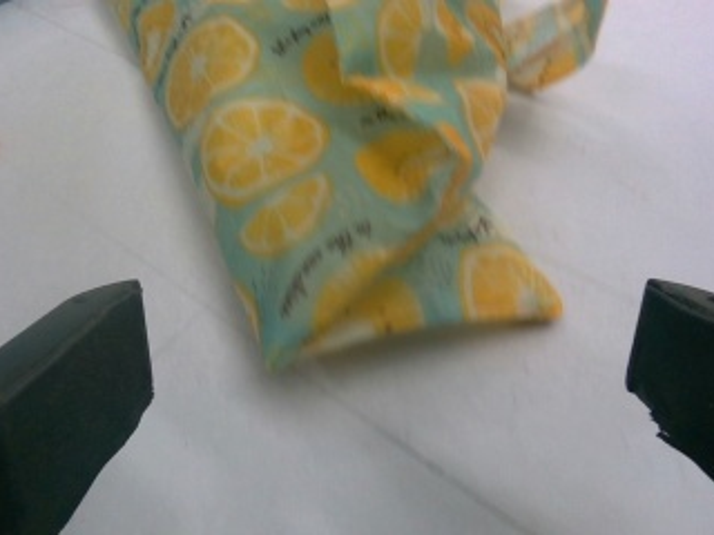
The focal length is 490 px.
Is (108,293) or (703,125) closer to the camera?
(108,293)

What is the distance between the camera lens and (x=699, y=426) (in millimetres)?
77

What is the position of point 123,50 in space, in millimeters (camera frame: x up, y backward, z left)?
(128, -279, 137)

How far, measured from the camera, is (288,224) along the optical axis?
0.142 m

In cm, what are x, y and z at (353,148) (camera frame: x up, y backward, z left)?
(3.9, -15.9, 0.1)

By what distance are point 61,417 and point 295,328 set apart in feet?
0.244

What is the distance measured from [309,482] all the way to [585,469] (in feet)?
0.271

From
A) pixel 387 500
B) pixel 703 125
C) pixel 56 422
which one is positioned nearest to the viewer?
pixel 56 422

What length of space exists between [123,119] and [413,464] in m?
0.214

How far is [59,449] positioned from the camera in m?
0.063

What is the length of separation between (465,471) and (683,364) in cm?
8.2

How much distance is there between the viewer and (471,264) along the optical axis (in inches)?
6.47

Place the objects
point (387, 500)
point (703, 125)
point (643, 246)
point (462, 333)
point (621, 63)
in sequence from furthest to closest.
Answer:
point (621, 63) > point (703, 125) > point (643, 246) > point (462, 333) > point (387, 500)

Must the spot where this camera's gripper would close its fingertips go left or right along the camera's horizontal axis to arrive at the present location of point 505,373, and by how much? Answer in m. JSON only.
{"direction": "right", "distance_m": 0.044}

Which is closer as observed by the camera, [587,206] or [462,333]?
[462,333]

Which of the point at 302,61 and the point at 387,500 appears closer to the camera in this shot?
the point at 387,500

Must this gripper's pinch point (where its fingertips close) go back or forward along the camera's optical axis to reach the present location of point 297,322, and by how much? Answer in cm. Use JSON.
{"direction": "forward", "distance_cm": 2.2}

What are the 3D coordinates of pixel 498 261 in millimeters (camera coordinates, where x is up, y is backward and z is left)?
(2, -169, -49)

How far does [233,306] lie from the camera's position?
177 mm

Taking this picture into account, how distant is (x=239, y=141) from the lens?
16.6 cm

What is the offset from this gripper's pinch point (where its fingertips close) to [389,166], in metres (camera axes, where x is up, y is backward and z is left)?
(0.038, -0.040, -0.005)

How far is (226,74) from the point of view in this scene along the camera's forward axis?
0.182m

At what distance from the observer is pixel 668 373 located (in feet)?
0.272

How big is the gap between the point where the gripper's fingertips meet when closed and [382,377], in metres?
0.058

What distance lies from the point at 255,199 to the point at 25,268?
4.32 inches

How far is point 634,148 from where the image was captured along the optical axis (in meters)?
0.229
